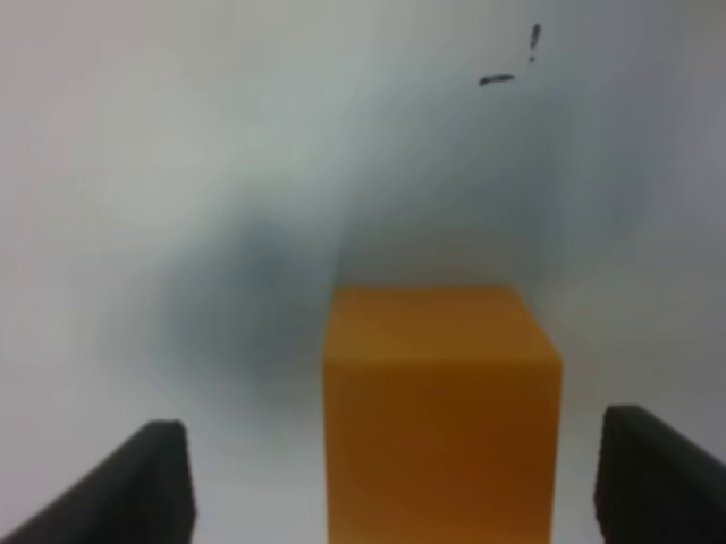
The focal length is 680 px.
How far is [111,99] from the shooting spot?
0.454ft

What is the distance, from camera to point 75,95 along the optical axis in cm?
13.8

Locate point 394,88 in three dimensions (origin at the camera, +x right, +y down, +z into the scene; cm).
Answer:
(0.7, -3.7, 13.7)

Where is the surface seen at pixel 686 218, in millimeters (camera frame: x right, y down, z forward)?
(67, -12, 142)

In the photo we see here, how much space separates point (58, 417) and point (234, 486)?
0.04m

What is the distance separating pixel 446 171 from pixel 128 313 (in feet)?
0.25

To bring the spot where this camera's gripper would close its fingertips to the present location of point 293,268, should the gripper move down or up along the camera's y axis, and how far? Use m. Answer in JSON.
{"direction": "up", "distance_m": 0.032}

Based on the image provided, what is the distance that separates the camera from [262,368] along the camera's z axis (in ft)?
0.50

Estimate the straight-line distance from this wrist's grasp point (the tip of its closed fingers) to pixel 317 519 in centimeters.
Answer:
5.3

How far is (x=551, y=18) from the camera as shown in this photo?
13.3cm

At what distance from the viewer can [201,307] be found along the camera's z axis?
15.0cm

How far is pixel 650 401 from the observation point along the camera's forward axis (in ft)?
0.50

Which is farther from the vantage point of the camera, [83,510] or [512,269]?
[512,269]

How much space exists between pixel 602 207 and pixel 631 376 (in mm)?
39

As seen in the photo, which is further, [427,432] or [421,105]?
[421,105]

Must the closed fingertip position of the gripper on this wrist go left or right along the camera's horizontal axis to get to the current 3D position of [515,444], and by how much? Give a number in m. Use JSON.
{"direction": "right", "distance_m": 0.020}

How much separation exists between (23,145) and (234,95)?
0.147ft

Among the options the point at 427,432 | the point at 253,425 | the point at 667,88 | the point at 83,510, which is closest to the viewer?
the point at 83,510

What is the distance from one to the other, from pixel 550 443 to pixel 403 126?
0.07 metres

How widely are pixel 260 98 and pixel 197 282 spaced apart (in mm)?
41

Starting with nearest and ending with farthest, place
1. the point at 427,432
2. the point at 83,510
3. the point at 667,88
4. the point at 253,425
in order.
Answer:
the point at 83,510, the point at 427,432, the point at 667,88, the point at 253,425

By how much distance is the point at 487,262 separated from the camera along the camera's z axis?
0.478 feet

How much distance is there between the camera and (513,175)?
0.14 m

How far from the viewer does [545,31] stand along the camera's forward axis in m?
0.13

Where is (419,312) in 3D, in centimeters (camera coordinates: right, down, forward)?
(1.1, 0.7, 13.1)

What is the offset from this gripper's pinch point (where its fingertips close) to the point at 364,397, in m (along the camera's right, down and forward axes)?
(-0.004, -0.012, -0.012)
